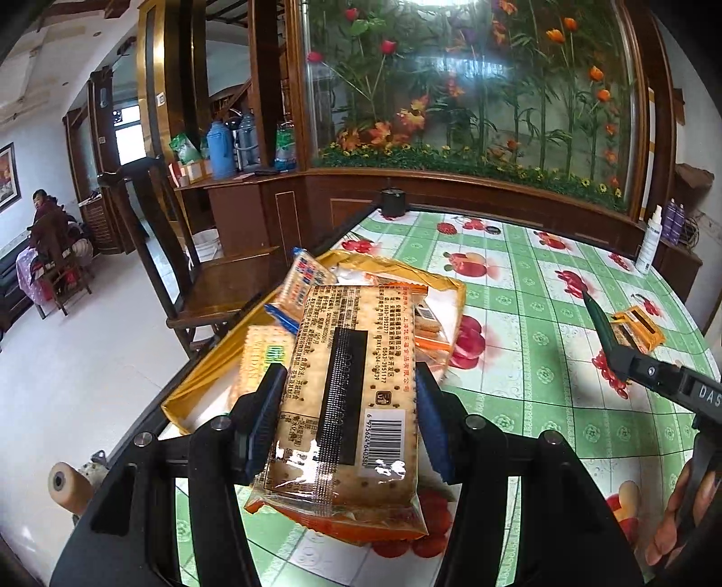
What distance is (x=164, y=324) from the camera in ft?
5.06

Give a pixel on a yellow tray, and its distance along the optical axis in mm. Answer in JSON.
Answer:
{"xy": [208, 374], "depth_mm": 221}

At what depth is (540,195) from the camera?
3.236 ft

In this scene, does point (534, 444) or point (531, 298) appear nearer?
point (534, 444)

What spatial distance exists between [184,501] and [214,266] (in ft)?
3.49

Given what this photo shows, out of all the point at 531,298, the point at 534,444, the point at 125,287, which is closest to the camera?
the point at 534,444

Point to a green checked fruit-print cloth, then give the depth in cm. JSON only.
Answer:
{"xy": [541, 325], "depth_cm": 29.3}

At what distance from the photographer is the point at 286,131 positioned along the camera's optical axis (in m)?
1.27

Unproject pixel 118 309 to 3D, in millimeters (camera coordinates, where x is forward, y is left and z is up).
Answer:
(1718, 1882, -105)

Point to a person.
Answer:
(43, 205)

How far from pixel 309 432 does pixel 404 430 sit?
0.113 ft

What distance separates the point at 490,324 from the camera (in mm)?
306

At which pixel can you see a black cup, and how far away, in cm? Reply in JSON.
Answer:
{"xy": [394, 202], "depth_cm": 60.3}

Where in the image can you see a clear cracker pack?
(347, 397)

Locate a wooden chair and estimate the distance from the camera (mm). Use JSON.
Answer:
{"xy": [211, 289], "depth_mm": 929}

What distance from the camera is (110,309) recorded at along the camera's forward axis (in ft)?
5.66

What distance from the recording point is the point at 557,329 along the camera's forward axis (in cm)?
28.3

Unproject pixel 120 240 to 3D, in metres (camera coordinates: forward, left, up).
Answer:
(2.635, 2.905, 0.709)

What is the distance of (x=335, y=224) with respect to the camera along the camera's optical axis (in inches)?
58.00

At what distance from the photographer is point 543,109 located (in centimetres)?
83.1

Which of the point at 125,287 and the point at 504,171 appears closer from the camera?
the point at 504,171

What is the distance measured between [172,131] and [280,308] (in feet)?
6.54

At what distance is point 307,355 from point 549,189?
1.41 meters
